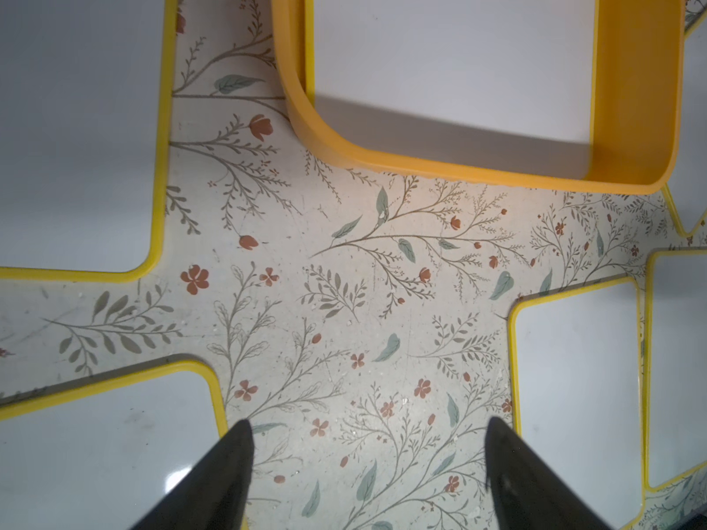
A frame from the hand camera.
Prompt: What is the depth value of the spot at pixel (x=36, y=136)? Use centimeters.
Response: 16.9 cm

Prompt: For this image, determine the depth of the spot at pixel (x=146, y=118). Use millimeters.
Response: 185 mm

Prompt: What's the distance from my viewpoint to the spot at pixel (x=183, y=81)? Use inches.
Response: 7.5 in

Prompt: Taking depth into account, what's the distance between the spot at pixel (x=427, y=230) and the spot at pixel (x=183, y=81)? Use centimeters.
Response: 19.9 cm

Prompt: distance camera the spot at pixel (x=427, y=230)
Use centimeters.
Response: 25.4 cm

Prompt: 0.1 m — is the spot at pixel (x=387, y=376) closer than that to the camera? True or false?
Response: false

